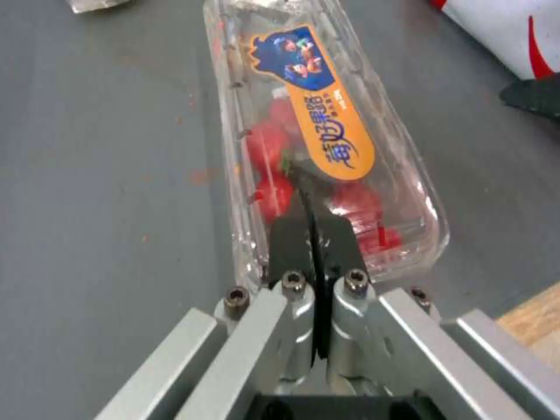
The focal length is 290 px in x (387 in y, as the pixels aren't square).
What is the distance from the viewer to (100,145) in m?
0.190

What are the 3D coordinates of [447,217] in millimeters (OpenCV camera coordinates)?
(109, 3, 183)

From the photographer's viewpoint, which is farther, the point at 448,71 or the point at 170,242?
the point at 448,71

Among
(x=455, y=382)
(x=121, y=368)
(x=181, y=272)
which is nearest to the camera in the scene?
(x=455, y=382)

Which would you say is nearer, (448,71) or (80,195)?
(80,195)

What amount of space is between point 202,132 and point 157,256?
78 mm

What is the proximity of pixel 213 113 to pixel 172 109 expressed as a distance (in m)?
0.030

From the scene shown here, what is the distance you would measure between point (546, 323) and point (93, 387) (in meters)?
0.233

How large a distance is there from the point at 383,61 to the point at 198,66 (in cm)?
16.8

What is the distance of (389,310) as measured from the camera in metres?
0.079

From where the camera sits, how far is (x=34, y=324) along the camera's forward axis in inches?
5.32

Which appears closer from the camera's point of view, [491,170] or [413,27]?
[491,170]

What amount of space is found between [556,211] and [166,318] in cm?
25.5

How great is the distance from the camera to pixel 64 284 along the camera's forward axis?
14.5 centimetres

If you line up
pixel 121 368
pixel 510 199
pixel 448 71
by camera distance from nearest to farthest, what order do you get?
pixel 121 368
pixel 510 199
pixel 448 71

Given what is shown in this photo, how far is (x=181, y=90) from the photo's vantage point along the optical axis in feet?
0.732

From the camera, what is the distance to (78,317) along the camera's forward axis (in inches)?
5.45

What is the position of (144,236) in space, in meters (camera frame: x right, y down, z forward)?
(-0.078, 0.011, 0.162)

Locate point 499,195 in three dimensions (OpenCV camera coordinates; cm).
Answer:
(15.4, -0.8, 19.5)

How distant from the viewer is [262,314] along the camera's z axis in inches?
3.17

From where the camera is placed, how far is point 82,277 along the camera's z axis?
14.8cm

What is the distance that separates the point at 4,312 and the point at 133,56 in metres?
0.170

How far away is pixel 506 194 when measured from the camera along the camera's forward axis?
0.196 metres
